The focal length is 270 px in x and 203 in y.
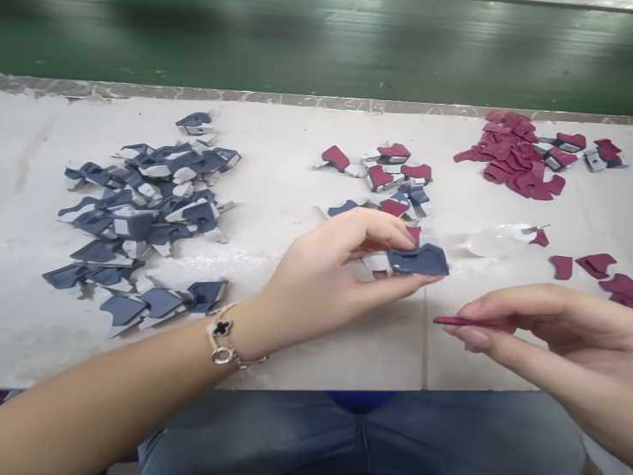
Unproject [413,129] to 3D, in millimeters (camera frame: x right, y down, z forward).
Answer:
(130, -190, 326)

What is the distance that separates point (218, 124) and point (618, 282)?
52.4 cm

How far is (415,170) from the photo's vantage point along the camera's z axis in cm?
29.4

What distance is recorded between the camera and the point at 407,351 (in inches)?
10.34

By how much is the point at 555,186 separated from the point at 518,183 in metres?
0.05

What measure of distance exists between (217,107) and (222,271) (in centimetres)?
27.7

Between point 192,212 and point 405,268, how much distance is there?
0.688 feet

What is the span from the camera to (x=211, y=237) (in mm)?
286

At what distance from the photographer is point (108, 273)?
0.932 feet

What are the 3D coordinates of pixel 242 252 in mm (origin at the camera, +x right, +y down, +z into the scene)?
(-75, 19, 298)

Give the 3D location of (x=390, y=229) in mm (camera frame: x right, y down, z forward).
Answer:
(46, -7, 164)

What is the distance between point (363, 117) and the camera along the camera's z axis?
334 mm

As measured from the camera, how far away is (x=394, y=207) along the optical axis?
26.9 centimetres

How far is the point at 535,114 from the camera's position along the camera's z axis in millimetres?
325

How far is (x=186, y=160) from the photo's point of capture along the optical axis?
0.28m

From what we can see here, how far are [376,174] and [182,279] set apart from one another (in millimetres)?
247

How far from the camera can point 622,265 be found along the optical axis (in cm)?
27.5

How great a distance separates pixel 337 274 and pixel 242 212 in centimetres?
18.0
